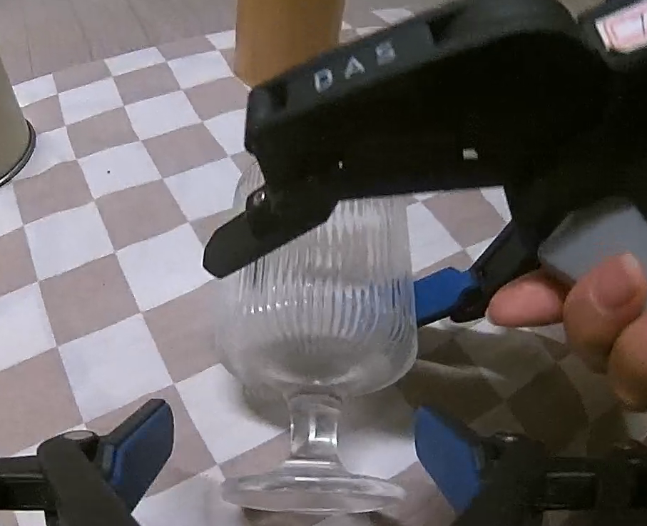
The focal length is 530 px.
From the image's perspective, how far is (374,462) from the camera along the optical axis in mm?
199

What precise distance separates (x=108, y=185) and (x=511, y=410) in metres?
0.233

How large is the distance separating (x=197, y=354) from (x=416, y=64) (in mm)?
155

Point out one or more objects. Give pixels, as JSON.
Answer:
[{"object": "clear ribbed stemmed glass", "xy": [319, 330]}]

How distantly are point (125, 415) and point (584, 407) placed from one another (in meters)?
0.208

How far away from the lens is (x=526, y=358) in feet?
0.790

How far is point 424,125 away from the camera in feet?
0.399

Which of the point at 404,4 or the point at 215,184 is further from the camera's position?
the point at 404,4

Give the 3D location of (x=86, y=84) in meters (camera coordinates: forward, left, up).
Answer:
(0.327, 0.161, 0.125)

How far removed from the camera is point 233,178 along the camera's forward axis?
287 millimetres

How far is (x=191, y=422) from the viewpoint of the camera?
0.199 m

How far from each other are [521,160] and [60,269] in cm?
20.6

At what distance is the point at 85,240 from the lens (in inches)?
9.70

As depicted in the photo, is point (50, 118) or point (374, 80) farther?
point (50, 118)

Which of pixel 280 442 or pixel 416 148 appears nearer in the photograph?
pixel 416 148

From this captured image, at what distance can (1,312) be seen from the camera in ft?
0.700

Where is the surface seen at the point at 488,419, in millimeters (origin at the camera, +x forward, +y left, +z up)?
(218, -73, -67)

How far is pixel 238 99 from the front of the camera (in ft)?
1.097
